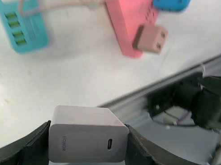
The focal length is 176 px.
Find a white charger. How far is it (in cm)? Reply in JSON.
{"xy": [88, 143], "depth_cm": 11.8}
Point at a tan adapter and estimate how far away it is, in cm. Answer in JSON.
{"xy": [150, 38], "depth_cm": 28.2}
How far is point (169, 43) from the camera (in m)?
0.401
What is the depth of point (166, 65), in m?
0.424
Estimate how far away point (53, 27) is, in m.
0.270
